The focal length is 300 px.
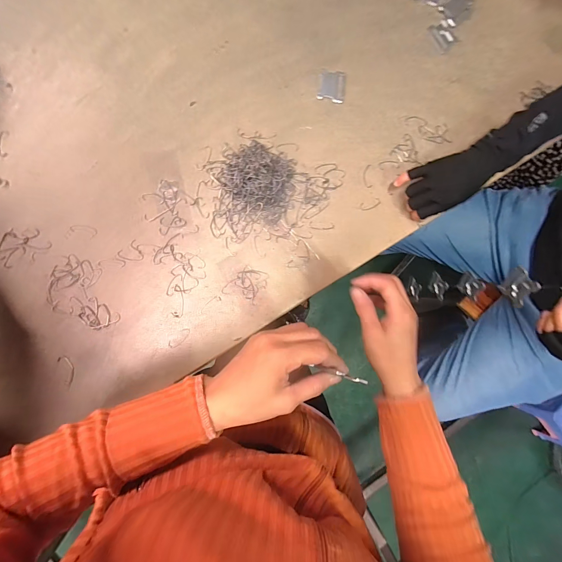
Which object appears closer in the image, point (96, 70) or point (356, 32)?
point (96, 70)

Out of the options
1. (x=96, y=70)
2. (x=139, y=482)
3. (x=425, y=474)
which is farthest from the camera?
(x=96, y=70)

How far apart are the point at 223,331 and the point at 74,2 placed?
558 mm

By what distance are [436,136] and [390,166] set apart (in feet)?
0.32

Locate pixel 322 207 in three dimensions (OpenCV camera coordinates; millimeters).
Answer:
(66, -119, 482)

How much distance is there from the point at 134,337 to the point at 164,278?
98 millimetres

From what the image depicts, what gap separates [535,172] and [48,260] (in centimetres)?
120.2

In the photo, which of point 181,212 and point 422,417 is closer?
point 422,417

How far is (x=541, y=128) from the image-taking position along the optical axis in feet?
1.31

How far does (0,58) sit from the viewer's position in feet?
1.43

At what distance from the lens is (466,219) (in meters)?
0.62

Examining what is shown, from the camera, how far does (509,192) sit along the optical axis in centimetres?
62.3

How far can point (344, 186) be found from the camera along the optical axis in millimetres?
488

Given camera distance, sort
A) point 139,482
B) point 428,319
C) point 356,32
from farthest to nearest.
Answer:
point 428,319, point 356,32, point 139,482

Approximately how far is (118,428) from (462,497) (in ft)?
1.06

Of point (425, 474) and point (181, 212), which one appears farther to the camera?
point (181, 212)

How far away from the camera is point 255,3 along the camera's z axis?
49.1cm

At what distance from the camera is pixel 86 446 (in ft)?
0.79

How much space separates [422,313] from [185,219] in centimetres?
85.4

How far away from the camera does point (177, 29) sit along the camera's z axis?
0.47 m

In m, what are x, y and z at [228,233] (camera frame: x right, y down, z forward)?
(-0.083, -0.074, 0.464)

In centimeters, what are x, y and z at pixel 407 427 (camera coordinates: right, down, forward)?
(12.7, 14.7, 30.1)

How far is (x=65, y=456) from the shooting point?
0.24 meters
